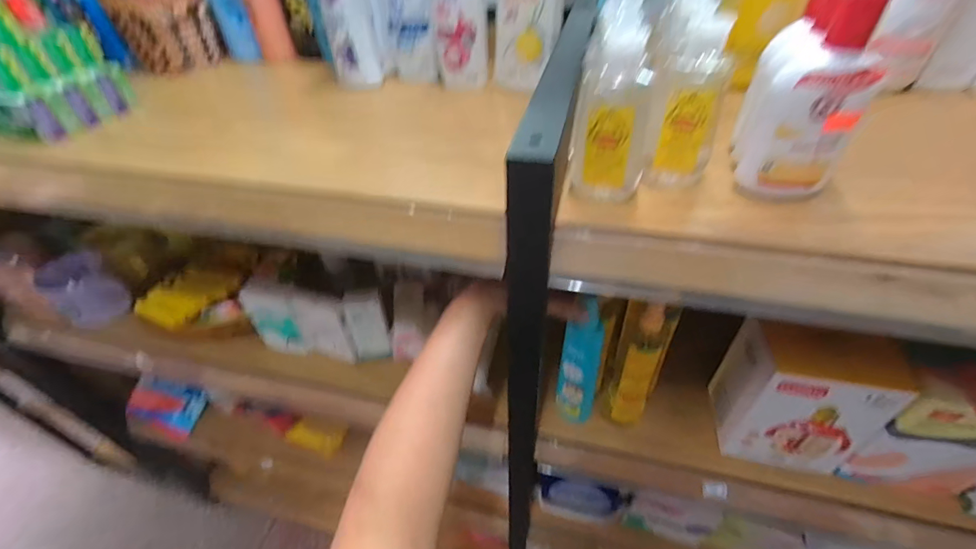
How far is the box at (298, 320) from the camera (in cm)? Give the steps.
Endpoints: (240, 290), (356, 361)
Real span ~ 18.9 cm
Span in the image = sqrt((356 - 240)**2 + (361 - 290)**2) = 136 px
Focal length ~ 430 px
Depth = focal length * real span / span in the image = 430 * 18.9 / 136 = 59.8 cm
